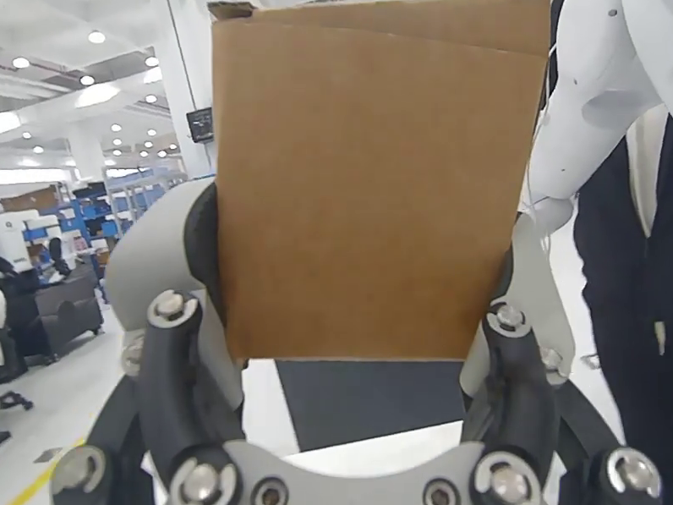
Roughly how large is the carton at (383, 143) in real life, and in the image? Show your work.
Physical size ≈ 9.0 cm
Edge pixels: (380, 1), (389, 359)
Size in the image = √((389 − 380)² + (359 − 1)²) = 358 px
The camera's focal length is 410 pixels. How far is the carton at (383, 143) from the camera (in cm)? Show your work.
Depth = focal length × physical size / size in the image = 410 × 9.0 / 358 = 10.3 cm
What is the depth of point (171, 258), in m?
0.093
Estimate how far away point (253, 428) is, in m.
2.029
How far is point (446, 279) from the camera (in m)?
0.107
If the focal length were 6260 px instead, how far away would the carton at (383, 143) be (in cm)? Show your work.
Depth = focal length × physical size / size in the image = 6260 × 9.0 / 358 = 157.4 cm
